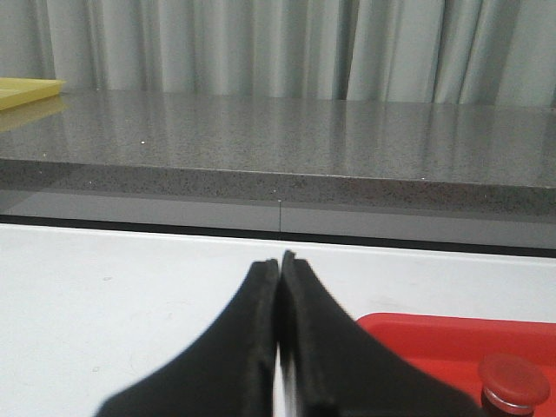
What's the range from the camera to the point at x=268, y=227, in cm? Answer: Around 57.9 centimetres.
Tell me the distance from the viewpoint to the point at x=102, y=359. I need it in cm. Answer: 36.8 centimetres from the camera.
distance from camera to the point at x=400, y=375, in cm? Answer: It's roughly 6.6 centimetres from the lens.
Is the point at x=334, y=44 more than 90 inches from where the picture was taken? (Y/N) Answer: N.
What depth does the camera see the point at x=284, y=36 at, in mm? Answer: Close to 1091 millimetres.
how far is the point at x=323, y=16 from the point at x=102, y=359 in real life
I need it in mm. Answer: Around 949 millimetres, point to point.
